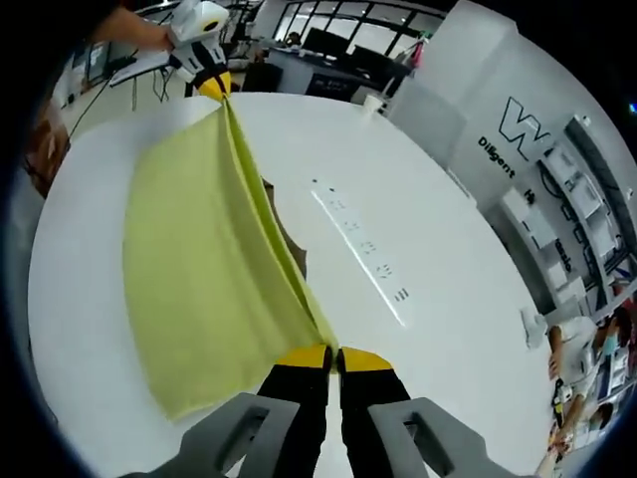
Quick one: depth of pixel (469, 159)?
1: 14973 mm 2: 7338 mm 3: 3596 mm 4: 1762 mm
4
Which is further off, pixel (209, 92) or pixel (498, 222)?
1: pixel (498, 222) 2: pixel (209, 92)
1
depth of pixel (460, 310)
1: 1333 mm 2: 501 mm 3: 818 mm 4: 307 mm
4
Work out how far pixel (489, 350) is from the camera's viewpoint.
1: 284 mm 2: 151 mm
1
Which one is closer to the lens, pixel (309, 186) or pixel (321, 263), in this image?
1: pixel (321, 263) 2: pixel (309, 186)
1
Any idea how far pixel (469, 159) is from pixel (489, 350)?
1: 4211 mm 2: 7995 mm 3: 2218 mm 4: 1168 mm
3
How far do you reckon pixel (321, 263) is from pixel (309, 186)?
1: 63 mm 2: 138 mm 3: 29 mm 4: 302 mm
2
